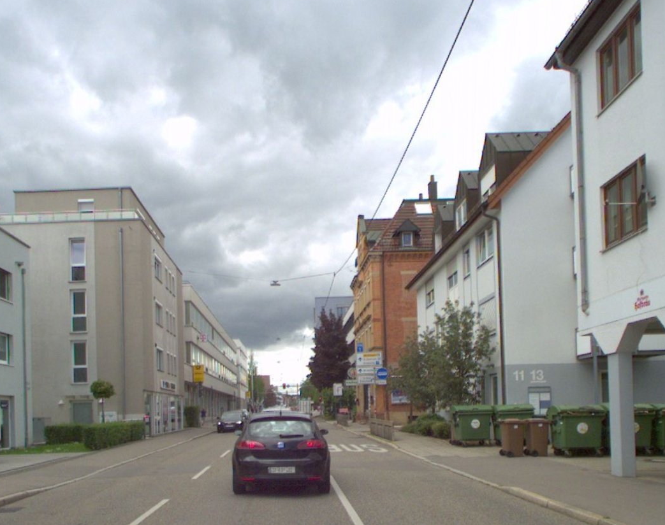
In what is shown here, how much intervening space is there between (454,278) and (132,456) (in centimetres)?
1714

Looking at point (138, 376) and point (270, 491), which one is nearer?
point (270, 491)

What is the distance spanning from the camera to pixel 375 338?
41.8 meters

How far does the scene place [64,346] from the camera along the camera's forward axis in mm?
32192

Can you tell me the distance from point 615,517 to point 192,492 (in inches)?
268

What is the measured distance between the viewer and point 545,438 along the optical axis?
56.9 ft

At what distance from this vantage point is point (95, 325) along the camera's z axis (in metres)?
32.6

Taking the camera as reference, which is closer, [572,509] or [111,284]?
[572,509]

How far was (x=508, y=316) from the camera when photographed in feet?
74.5

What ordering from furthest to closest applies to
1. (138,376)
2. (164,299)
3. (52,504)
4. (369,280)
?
(369,280) > (164,299) > (138,376) > (52,504)

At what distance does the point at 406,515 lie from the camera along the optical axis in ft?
26.6

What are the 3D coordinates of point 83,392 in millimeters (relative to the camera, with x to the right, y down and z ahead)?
(-13453, 6758, 31709)

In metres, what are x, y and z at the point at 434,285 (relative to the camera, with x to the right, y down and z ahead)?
(5.26, 1.30, 33.51)

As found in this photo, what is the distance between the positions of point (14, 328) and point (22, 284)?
233 centimetres

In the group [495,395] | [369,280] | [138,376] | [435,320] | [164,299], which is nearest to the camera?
[495,395]

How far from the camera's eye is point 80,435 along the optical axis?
26.8m

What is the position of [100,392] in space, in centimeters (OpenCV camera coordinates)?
(-1134, 616, 2883)

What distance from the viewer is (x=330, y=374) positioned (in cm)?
6883

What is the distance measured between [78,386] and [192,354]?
28122mm

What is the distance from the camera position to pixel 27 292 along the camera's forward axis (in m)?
28.3

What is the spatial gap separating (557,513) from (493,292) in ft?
53.1

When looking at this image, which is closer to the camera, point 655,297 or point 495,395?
point 655,297

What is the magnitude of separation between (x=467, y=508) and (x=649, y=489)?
3352 mm
